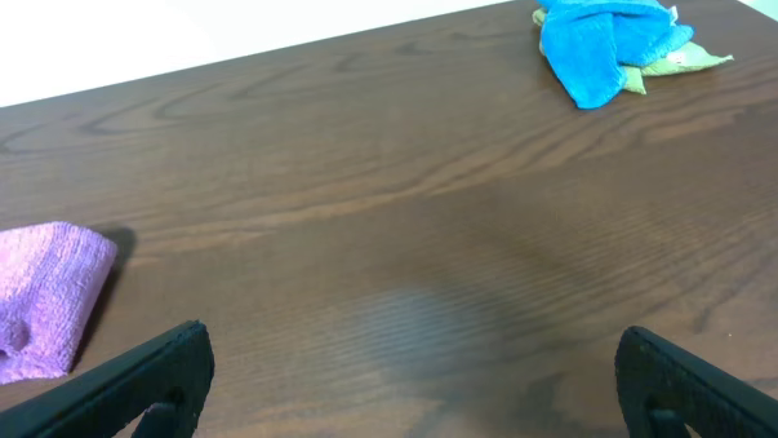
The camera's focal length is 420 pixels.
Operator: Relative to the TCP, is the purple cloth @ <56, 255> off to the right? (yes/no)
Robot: no
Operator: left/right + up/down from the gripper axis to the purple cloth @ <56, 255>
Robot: left 11.2 inches / down 4.1 inches
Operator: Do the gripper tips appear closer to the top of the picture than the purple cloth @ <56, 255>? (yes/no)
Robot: no
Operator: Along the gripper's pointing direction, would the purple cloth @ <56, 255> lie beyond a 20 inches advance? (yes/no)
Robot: no
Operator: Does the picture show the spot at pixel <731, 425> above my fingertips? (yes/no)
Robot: no
